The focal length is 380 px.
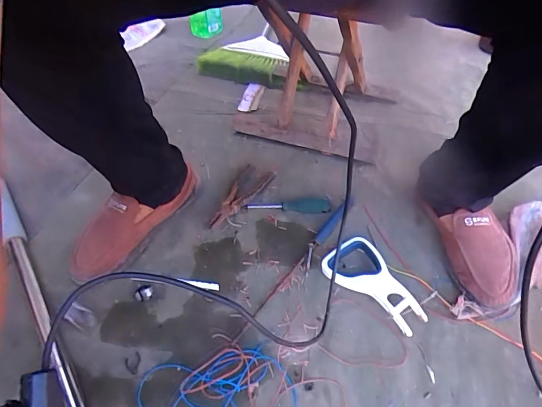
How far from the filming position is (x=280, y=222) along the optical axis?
649mm

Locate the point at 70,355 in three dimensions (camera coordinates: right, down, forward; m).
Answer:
(-0.260, 0.197, 0.511)

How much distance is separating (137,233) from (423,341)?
1.474ft

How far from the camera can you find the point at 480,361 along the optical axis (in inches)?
18.38

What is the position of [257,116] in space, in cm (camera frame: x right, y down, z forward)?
(-2.8, -19.0, 82.9)

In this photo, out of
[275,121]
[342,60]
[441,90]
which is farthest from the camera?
[441,90]

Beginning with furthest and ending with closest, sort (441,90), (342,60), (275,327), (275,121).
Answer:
(441,90) > (275,121) > (342,60) > (275,327)

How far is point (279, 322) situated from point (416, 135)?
52.2cm

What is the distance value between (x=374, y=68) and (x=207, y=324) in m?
0.806

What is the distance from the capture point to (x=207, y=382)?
1.538 feet

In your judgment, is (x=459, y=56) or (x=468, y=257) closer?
(x=468, y=257)

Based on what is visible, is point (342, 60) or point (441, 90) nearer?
point (342, 60)

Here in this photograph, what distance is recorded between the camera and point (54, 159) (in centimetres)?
71.6

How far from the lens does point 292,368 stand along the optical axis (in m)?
0.487

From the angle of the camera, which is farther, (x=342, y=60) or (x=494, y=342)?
(x=342, y=60)

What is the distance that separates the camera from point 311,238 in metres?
0.623

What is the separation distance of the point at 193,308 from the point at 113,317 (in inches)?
4.40

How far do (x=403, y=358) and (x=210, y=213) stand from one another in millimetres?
379

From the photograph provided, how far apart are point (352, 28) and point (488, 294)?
0.516 m

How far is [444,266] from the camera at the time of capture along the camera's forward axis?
0.572 meters

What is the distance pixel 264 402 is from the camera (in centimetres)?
46.3

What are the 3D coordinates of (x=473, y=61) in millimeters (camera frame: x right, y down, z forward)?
(565, -396, 1008)

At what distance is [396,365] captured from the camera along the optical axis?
479mm
